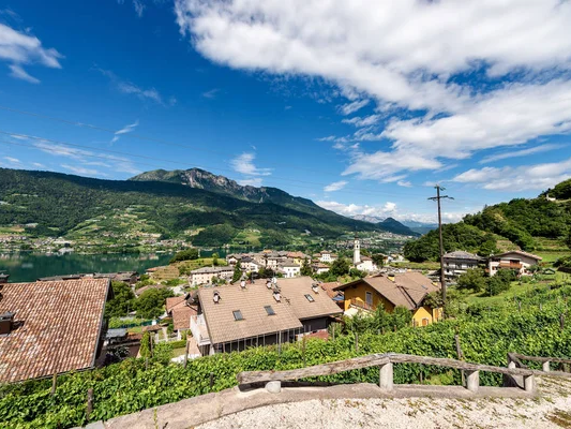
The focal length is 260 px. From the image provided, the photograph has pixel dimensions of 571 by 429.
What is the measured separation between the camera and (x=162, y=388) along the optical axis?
9.49m

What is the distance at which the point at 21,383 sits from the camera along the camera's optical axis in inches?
378

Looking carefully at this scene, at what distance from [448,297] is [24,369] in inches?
1152

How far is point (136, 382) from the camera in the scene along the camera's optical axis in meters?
9.31

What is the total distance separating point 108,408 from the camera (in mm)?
7350

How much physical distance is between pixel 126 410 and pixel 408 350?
36.7 feet

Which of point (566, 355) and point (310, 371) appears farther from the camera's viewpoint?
point (566, 355)

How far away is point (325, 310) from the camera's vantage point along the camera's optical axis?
83.0 feet

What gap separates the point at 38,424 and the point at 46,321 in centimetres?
981

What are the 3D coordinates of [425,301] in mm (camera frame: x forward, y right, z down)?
(24241, 12638, 7997)

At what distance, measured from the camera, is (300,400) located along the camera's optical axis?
460 cm

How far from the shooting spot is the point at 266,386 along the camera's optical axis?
4.77 meters

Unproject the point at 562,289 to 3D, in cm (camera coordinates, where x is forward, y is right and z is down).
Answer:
(2253, 2265, 617)

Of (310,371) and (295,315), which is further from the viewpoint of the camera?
(295,315)

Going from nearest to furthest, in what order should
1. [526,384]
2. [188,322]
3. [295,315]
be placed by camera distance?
[526,384] < [295,315] < [188,322]

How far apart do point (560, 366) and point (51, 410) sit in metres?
17.7

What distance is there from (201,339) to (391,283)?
19171mm

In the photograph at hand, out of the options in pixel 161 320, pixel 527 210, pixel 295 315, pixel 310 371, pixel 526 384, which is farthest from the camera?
pixel 527 210

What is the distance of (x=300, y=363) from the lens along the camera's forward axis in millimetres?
11987

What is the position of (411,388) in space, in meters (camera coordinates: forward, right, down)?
(5.39, 2.54, 3.54)

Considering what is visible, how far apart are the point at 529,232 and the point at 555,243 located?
11.7 meters

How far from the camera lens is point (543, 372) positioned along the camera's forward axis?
768 cm
